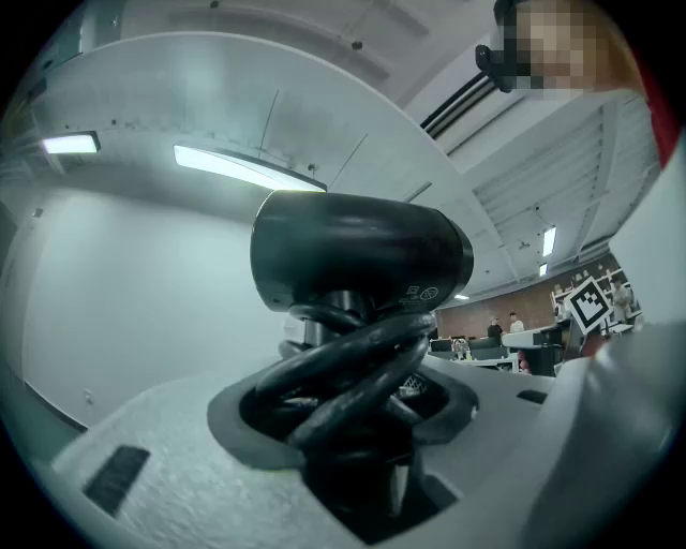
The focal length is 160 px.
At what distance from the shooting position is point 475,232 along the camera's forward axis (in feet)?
7.017

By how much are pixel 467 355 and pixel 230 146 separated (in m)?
5.217

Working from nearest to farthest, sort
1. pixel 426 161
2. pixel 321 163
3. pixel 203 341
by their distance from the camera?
1. pixel 203 341
2. pixel 426 161
3. pixel 321 163

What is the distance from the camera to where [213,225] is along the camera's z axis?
4.072 feet

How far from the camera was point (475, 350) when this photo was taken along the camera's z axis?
2.783 metres

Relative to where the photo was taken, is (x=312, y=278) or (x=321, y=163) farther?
(x=321, y=163)

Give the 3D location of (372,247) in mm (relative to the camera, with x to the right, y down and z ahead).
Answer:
(17, -15, 93)

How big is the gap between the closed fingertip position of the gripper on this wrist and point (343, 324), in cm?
3.8

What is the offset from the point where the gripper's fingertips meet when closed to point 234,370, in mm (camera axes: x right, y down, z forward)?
(-830, 683, 871)

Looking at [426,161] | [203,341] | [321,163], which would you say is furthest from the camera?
[321,163]

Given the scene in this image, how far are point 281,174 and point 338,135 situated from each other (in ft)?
1.883

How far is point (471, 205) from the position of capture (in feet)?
4.697

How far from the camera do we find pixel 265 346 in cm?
116.5

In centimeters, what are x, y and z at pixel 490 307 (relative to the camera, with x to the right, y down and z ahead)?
(493.4, 113.3, 425.0)

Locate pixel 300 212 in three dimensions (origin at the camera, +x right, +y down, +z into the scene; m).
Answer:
(-0.025, -0.036, 0.091)

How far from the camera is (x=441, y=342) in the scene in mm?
3705

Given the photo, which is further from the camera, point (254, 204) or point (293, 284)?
point (254, 204)

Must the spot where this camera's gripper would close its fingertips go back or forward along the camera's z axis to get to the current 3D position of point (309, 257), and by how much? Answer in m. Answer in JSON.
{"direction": "back", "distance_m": 0.020}

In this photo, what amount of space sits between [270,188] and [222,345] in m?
1.272

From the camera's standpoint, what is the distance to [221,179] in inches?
52.29

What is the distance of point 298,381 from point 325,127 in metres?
1.525

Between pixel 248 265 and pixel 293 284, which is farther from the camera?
pixel 248 265

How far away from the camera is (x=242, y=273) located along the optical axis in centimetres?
126.2

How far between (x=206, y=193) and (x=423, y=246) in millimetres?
2040

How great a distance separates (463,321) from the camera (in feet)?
16.070

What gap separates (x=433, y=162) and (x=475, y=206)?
818mm

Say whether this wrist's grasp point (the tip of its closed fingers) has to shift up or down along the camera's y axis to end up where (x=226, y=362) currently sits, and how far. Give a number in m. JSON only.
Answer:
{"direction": "down", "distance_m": 0.622}
